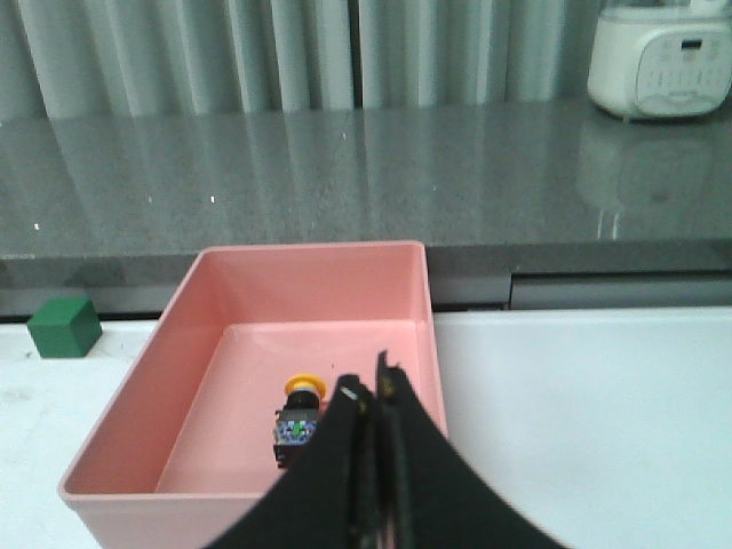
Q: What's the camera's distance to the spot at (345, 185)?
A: around 77.9 cm
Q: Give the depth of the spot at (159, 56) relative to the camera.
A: around 118.0 cm
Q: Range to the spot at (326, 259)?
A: around 60.0 cm
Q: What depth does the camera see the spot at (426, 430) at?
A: around 8.8 cm
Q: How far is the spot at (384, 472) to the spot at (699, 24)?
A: around 101.1 cm
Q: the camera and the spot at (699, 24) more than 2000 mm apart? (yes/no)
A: no
